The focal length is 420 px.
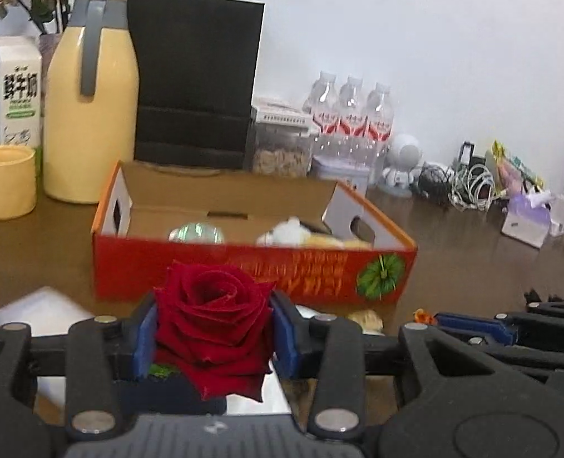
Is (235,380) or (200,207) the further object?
(200,207)

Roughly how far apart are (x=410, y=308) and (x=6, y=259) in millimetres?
447

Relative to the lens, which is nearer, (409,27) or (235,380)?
(235,380)

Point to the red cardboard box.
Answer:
[253, 278]

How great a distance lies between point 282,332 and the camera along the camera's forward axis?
120 millimetres

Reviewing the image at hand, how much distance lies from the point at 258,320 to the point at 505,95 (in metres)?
1.06

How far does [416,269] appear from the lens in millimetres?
550

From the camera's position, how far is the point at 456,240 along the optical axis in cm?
68.2

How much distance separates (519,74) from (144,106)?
932 millimetres

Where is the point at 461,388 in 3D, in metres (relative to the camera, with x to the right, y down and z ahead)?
(0.035, 0.031, 0.071)

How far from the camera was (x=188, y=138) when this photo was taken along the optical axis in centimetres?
68.1

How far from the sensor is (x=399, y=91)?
858 millimetres

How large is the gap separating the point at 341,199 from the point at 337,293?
0.700 feet

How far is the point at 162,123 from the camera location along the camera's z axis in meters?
0.66

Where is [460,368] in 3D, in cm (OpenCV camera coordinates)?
(4.3, 3.3, 8.7)

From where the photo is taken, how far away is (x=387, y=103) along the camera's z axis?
826 millimetres

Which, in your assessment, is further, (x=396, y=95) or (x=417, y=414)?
(x=396, y=95)

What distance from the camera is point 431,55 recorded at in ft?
2.76
